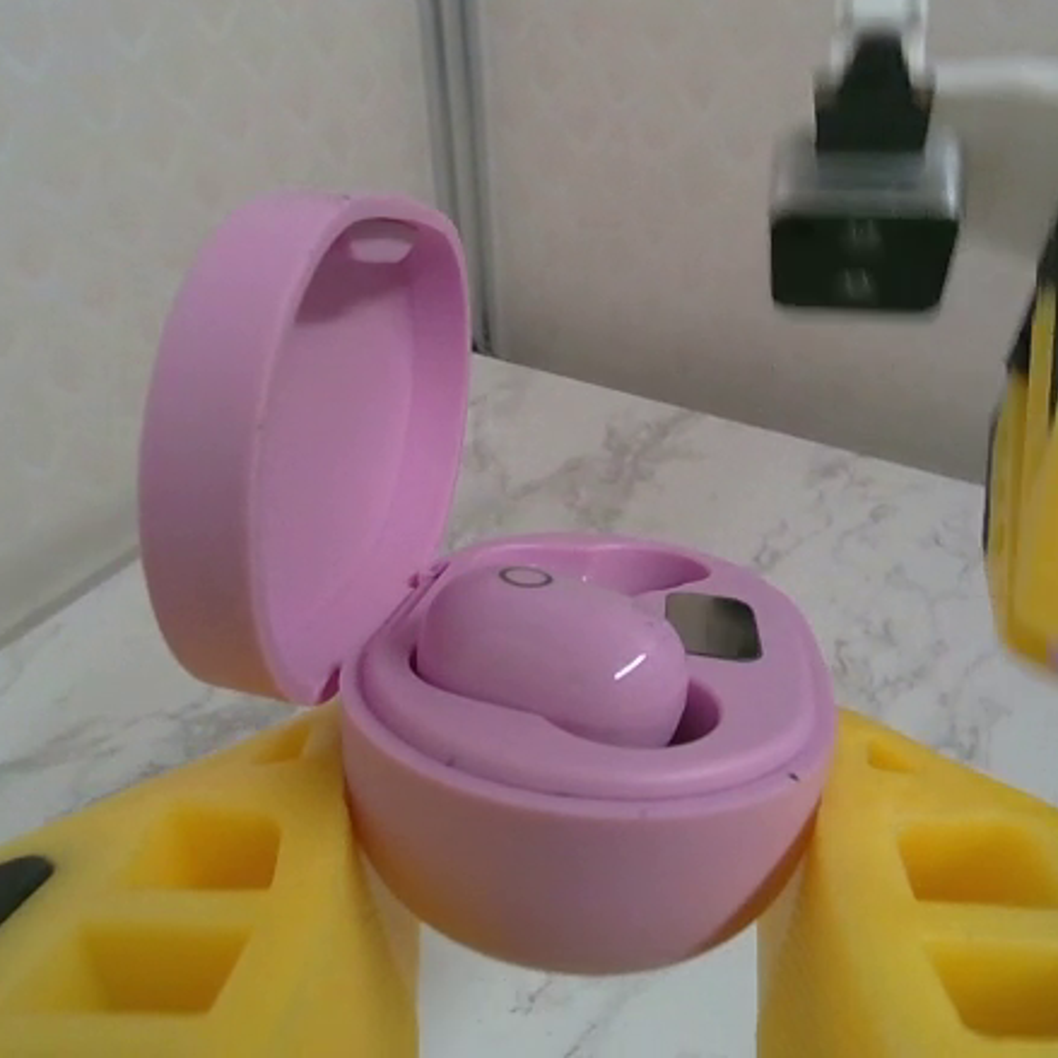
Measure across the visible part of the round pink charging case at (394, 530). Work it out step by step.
Real span ≈ 5.7 cm
Opposite edges: (180, 291), (747, 922)
Apparent span = sqrt((747 - 180)^2 + (922 - 291)^2) = 848 px
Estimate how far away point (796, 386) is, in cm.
76.2
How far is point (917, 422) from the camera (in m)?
0.72
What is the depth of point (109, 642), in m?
0.53
